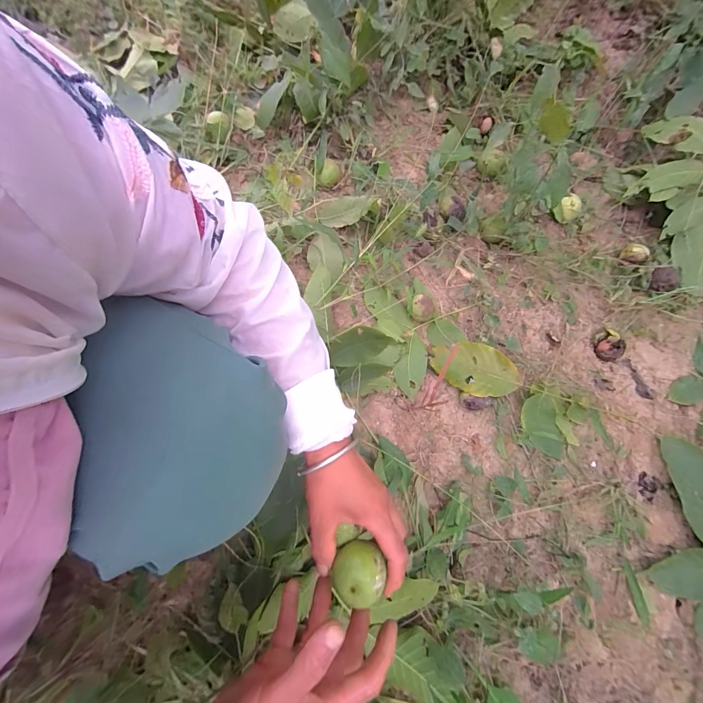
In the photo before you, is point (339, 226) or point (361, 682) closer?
point (361, 682)

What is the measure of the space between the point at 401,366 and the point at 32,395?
1.496 ft

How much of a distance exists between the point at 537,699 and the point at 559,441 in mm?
320

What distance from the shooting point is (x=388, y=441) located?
19.82 inches

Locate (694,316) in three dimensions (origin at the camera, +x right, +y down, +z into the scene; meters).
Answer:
(0.594, -0.060, 0.585)

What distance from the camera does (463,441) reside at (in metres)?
0.512

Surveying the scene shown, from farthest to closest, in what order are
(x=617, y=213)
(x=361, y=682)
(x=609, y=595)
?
1. (x=617, y=213)
2. (x=609, y=595)
3. (x=361, y=682)

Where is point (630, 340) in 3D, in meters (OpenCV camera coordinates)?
(0.473, -0.019, 0.574)

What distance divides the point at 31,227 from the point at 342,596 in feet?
0.962

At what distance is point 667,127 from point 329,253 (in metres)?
0.629

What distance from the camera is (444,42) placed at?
64.3 cm

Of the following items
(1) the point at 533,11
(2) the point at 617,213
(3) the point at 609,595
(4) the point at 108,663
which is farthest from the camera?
(1) the point at 533,11

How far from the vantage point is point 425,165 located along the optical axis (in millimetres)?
645

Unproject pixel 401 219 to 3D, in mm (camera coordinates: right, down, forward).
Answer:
(77, -204, 520)

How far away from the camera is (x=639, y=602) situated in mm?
451

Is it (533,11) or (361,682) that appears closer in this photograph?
(361,682)

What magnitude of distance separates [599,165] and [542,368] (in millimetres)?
463

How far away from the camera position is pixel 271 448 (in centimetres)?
20.7

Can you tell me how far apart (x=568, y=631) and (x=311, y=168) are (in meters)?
0.828

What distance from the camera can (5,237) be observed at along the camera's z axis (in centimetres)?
9.8

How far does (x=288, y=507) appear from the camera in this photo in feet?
1.471

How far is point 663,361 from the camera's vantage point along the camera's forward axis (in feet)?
1.876

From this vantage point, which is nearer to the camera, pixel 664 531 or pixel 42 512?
pixel 42 512
